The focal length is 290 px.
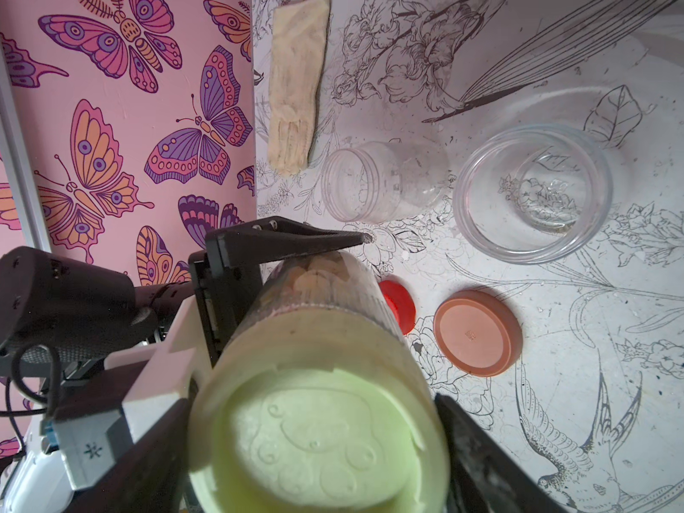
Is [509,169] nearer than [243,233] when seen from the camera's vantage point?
No

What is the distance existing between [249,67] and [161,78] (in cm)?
19.3

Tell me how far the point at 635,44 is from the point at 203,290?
0.327 meters

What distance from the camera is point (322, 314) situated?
0.278 feet

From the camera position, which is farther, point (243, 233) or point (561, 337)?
point (561, 337)

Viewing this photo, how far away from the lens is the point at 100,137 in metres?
0.472

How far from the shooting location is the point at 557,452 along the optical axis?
303mm

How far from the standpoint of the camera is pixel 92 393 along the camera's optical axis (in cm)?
9.6

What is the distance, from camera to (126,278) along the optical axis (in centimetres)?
18.8

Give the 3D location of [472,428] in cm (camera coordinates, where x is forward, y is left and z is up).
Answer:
(8.3, -3.5, -4.4)

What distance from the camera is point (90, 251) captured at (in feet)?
1.667

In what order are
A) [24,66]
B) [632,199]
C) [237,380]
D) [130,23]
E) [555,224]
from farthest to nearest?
1. [130,23]
2. [24,66]
3. [555,224]
4. [632,199]
5. [237,380]

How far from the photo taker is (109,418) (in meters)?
0.090

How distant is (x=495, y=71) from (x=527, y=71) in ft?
0.086

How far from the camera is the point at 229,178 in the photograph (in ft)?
2.169

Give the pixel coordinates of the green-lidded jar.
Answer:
[322,289]

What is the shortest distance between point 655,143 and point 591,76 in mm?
62

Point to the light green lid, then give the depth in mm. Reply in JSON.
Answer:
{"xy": [318, 439], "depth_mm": 80}

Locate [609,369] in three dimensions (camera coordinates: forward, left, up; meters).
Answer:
(0.263, -0.218, -0.086)
